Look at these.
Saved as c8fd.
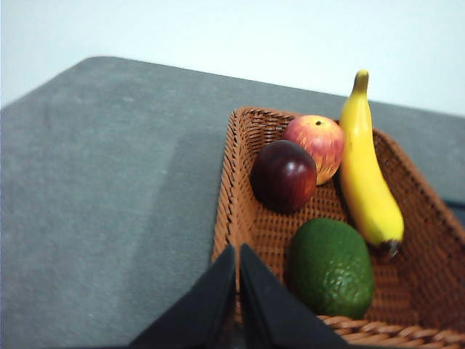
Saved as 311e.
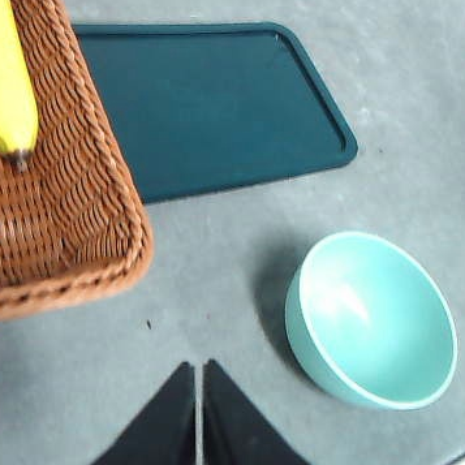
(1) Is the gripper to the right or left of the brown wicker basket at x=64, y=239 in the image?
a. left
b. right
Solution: b
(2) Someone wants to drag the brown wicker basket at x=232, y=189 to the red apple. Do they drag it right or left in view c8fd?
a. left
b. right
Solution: b
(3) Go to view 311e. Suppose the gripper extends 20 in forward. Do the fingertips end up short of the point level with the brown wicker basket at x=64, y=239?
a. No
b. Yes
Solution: a
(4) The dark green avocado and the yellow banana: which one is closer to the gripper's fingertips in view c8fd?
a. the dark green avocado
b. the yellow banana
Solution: a
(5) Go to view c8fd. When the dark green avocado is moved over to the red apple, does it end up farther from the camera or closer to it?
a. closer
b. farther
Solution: b
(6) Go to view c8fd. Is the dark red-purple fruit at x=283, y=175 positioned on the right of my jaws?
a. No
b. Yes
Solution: b
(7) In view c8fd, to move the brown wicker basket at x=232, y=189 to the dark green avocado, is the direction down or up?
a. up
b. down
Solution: b
